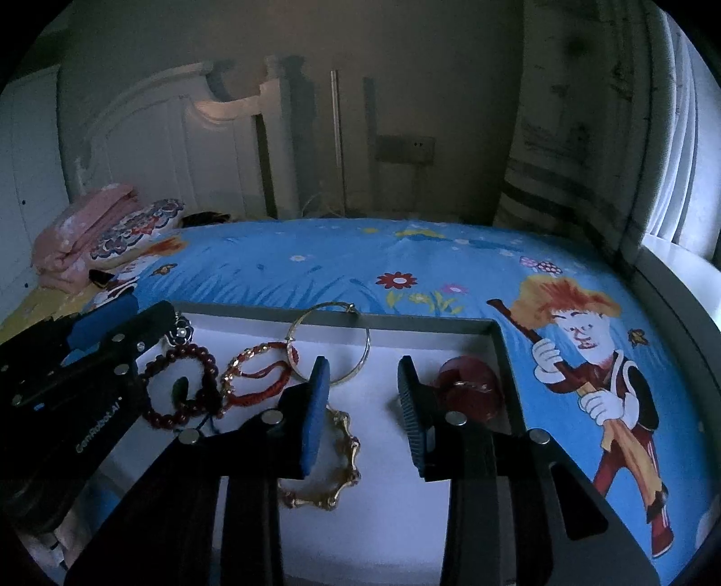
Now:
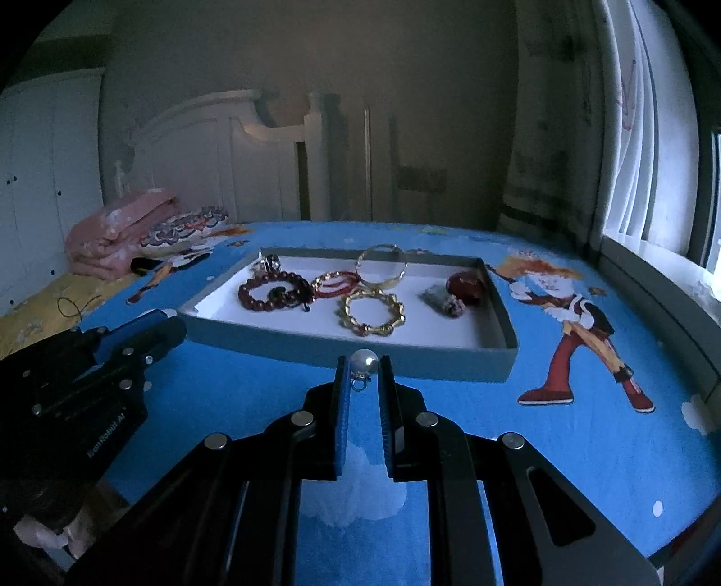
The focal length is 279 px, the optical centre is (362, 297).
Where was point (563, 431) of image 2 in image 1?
out of view
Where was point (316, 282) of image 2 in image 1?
[232, 369]
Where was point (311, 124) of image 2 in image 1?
[268, 93]
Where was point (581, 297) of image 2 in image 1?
[622, 357]
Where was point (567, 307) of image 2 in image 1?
[608, 385]
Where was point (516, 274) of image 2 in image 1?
[540, 321]
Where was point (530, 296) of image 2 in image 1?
[562, 373]
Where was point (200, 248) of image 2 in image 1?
[126, 277]
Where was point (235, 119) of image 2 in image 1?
[186, 97]
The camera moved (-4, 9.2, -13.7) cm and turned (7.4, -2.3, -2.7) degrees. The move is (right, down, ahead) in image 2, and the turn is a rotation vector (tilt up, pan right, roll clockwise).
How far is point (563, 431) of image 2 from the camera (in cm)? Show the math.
In image 1: out of view, so can't triangulate
Estimated depth ≈ 13.8 cm
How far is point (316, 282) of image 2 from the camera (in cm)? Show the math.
In image 1: (232, 369)
Lens distortion: too large to triangulate
Estimated depth ≈ 32.2 cm
